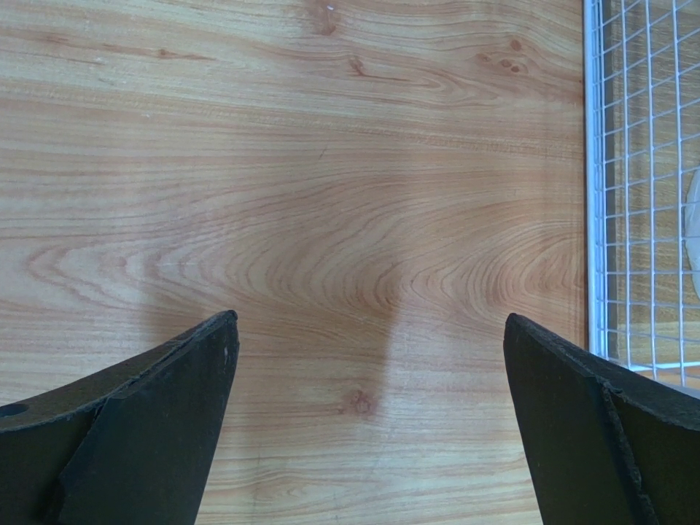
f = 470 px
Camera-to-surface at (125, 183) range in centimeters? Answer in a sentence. The camera is 18.1 cm from the surface at (125, 183).
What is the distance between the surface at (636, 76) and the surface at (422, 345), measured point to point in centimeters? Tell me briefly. ~17.5 cm
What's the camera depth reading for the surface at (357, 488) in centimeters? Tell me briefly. Depth: 19.7 cm.
